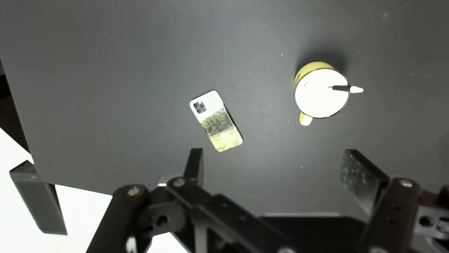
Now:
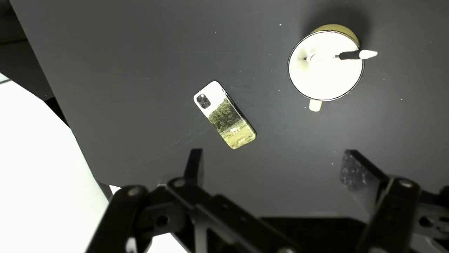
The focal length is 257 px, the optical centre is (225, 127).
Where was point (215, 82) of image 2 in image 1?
[214, 91]
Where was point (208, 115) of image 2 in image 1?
[201, 120]
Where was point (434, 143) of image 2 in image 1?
[373, 153]
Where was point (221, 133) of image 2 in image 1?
[211, 136]
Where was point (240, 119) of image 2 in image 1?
[232, 126]
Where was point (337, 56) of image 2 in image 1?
[330, 87]
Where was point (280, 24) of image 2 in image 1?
[281, 54]
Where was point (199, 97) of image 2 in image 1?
[196, 103]
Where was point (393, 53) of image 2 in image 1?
hidden
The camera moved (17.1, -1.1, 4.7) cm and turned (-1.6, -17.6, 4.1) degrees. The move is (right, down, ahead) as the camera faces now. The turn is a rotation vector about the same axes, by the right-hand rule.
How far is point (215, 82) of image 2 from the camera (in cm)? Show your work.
Same point in image 1: (214, 91)
Lens distortion: small
With the camera's turn undone = (214, 91) rotated by (1.6, 17.6, -4.1) degrees = (292, 80)
Parallax in x = 292 - 215 = 77 px
Pixels from centre = 292 - 225 = 67 px
Depth = (focal length * move right - pixels from centre * move ahead) / parallax = (257 * 17.1 - 67 * 4.7) / 77 = (4394.7 - 314.9) / 77 = 4079.8 / 77 = 53.0 cm
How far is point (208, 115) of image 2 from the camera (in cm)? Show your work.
Same point in image 1: (201, 120)
Lens distortion: small
With the camera's turn undone = (201, 120) rotated by (1.6, 17.6, -4.1) degrees = (280, 111)
Parallax in x = 280 - 208 = 72 px
Pixels from centre = 280 - 225 = 55 px
Depth = (focal length * move right - pixels from centre * move ahead) / parallax = (257 * 17.1 - 55 * 4.7) / 72 = (4394.7 - 258.5) / 72 = 4136.2 / 72 = 57.4 cm
